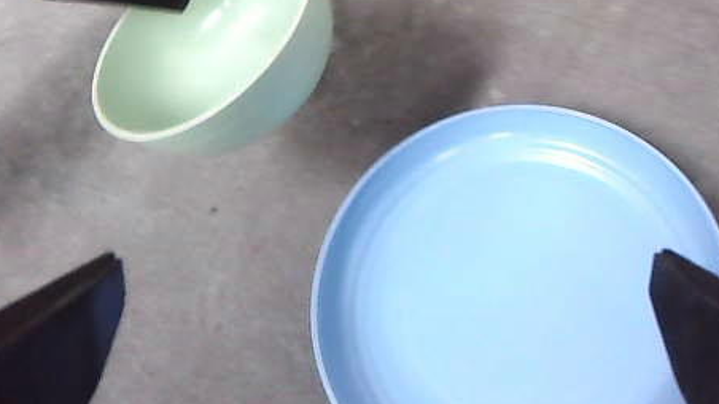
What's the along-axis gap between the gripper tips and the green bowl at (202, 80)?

0.284 m.

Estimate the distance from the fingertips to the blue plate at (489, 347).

0.251 m.

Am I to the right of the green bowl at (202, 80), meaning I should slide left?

Yep.

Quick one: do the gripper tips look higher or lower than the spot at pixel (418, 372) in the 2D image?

Higher.

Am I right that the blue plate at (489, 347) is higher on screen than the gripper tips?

Nope.

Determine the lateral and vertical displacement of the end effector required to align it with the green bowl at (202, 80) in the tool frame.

0.105 m left, 0.064 m down.

